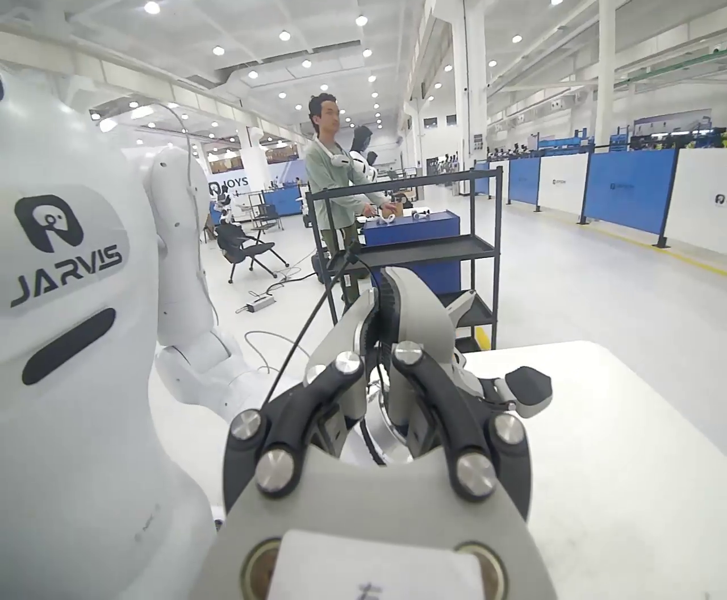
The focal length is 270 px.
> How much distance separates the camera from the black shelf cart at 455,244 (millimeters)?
1344 mm
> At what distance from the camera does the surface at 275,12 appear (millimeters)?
4025 mm
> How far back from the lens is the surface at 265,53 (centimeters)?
492.4 cm
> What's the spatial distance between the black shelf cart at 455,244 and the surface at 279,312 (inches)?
74.4 in
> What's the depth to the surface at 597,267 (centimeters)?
277.6 cm
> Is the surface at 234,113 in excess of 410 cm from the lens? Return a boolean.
True
